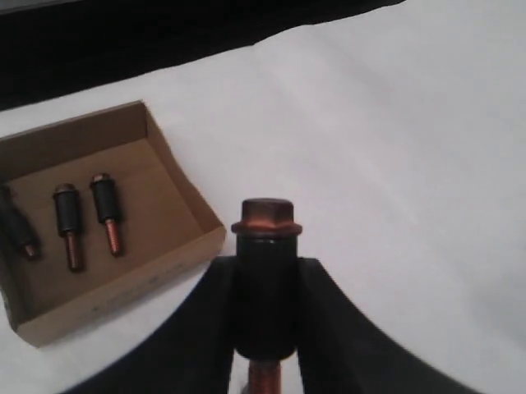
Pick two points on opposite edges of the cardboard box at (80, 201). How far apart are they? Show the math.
Actual size ≈ 15.7 cm
Opposite edges: (43, 126), (129, 300)
Size in the image = √((129 - 43)² + (300 - 126)²) = 194 px
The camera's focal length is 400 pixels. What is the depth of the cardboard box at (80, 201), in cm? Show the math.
Distance = focal length × actual size / size in the image = 400 × 15.7 / 194 = 32.4 cm
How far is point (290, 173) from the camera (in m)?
0.421
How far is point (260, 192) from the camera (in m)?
0.398
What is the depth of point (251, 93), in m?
0.474
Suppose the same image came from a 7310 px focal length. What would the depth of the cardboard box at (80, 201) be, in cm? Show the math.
Distance = focal length × actual size / size in the image = 7310 × 15.7 / 194 = 591.6 cm
